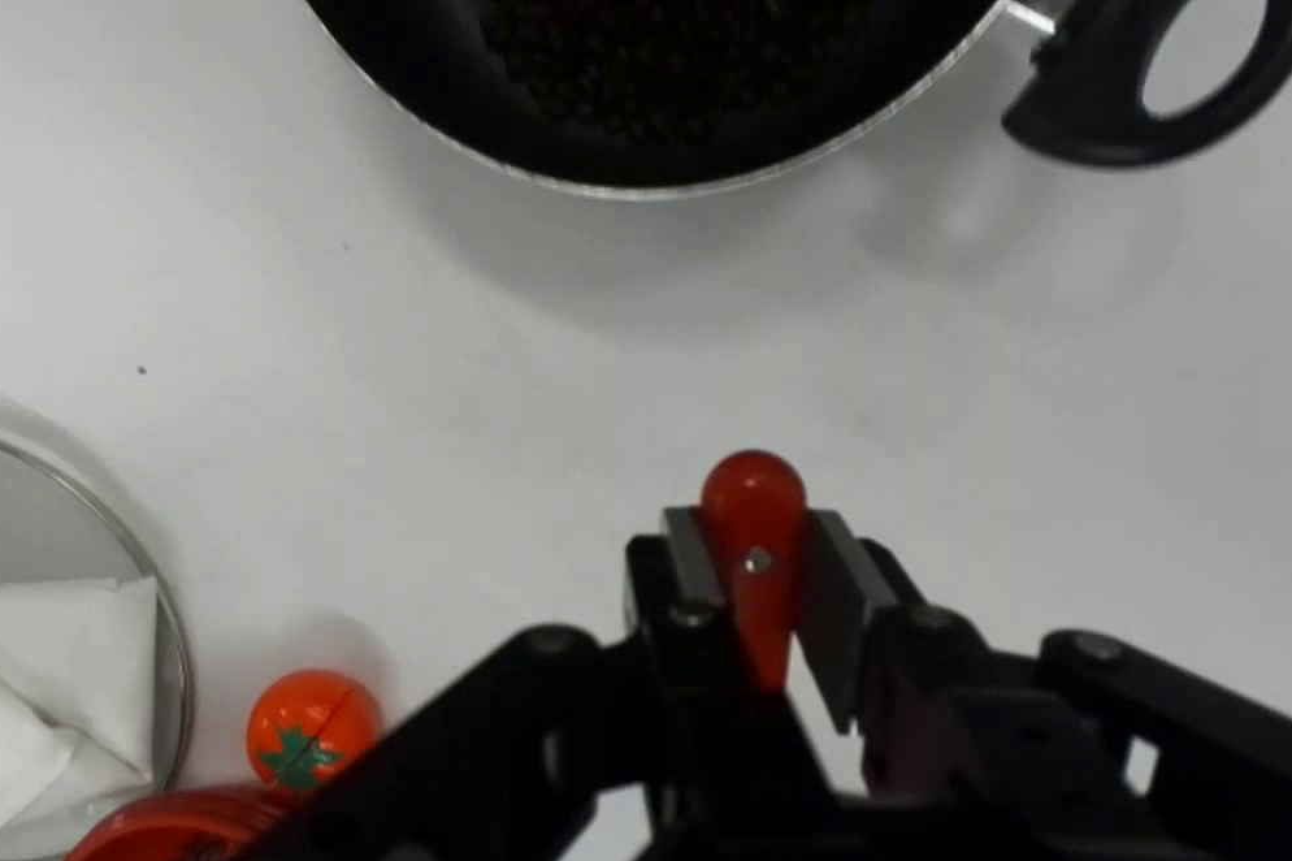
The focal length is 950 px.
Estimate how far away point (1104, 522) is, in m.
0.391
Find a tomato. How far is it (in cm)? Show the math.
Position in the image: (316, 717)
Edge pixels: (254, 767), (360, 684)
Span in pixels = sqrt((360 - 254)**2 + (767 - 684)**2) = 135 px
Physical span ~ 6.3 cm
Distance from the camera = focal length * physical span / span in pixels = 950 * 6.3 / 135 = 44.3 cm
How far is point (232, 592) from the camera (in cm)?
45.7
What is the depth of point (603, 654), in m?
0.119
